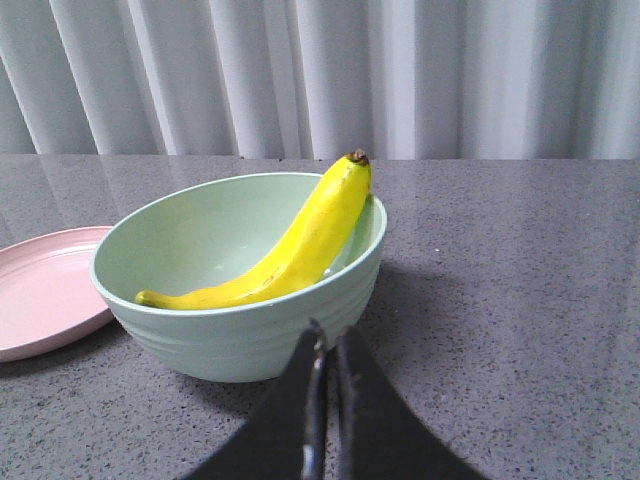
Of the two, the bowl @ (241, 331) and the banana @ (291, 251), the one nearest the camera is the bowl.
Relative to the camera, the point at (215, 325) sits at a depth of 255 millimeters.
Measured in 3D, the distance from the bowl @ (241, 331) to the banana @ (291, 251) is 107 millimeters.
